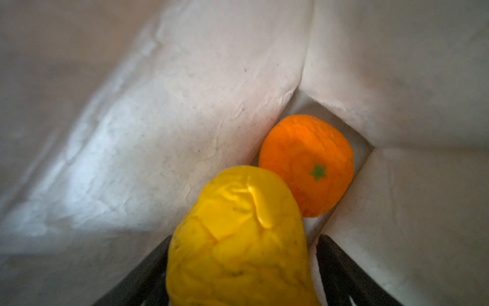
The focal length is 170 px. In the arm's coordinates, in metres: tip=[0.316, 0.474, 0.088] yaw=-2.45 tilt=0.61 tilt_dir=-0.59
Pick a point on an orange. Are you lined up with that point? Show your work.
Orange: at (306, 151)
Going straight down, the gripper lands at: (245, 245)
Gap right in the image: about 0.036 m
Gap up in the image: about 0.048 m
Image right, in the arm's axes = (cos(yaw), sin(yaw)) = (cos(-2.45), sin(-2.45)) = (-0.770, -0.638)
Image up, in the arm's axes = (-sin(yaw), cos(yaw)) = (0.638, -0.770)
Move = gap right * image right + gap up * image up = 0.036 * (-0.770, -0.638) + 0.048 * (0.638, -0.770) = (0.003, -0.060) m
Goal = tip + move = (0.316, 0.474) + (0.003, -0.060) = (0.319, 0.414) m
Distance to move = sqrt(0.003^2 + (-0.060)^2) = 0.060 m
Lined up (within 0.02 m)? 0.060 >= 0.02, so no
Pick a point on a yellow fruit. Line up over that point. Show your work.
Yellow fruit: at (238, 250)
Going straight down, the gripper lands at: (245, 245)
Gap right in the image: about 0.005 m (measured parallel to the ground, though from here the point appears left of the landing spot)
Gap up in the image: about 0.013 m (measured parallel to the ground, though from here the point appears below the landing spot)
Image right, in the arm's axes = (cos(yaw), sin(yaw)) = (cos(-2.45), sin(-2.45)) = (-0.770, -0.638)
Image up, in the arm's axes = (-sin(yaw), cos(yaw)) = (0.638, -0.770)
Move = gap right * image right + gap up * image up = 0.005 * (-0.770, -0.638) + 0.013 * (0.638, -0.770) = (0.004, -0.013) m
Goal = tip + move = (0.316, 0.474) + (0.004, -0.013) = (0.320, 0.461) m
Distance to move = sqrt(0.004^2 + (-0.013)^2) = 0.014 m
Lined up to begin with (within 0.02 m)? 0.014 < 0.02, so yes
